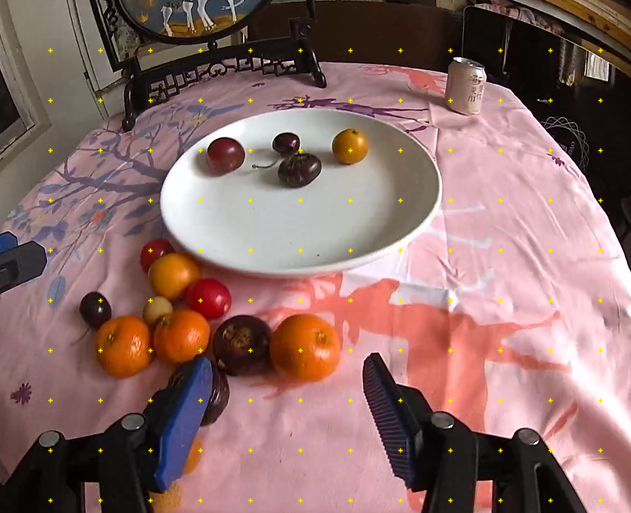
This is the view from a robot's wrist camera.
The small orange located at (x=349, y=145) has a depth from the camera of 0.294 m.
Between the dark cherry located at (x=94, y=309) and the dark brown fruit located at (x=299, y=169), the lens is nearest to the dark cherry.
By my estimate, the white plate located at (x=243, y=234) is 0.256 m from the camera.
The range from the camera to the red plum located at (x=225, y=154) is 0.293 m.
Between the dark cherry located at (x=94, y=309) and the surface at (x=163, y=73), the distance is 0.510 m.
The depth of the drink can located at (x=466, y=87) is 0.399 m.
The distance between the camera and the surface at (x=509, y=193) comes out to 0.292 m.
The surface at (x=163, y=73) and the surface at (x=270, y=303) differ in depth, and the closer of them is the surface at (x=270, y=303).
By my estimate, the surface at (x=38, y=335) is 0.196 m from the camera.
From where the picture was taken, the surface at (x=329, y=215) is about 0.267 m away.
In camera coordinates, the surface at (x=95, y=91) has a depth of 1.069 m.
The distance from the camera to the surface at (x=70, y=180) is 0.383 m.
